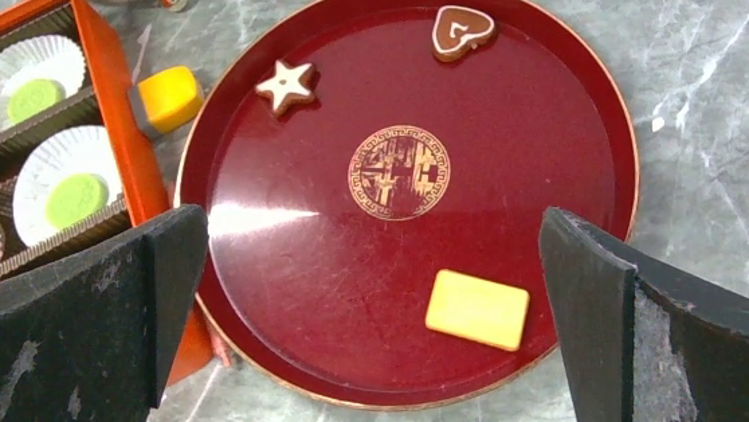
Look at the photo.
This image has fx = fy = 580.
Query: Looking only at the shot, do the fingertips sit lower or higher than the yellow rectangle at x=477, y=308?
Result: Higher
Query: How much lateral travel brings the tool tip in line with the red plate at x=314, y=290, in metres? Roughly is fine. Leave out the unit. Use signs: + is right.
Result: -0.05
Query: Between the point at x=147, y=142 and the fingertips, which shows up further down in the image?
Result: The fingertips
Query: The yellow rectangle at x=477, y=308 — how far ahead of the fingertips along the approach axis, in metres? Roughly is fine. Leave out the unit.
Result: 0.07
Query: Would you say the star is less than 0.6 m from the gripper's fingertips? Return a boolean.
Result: True
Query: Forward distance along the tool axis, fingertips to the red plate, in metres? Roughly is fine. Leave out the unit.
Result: 0.09
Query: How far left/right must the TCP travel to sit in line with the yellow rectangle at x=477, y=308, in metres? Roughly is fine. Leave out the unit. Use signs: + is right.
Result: 0.05
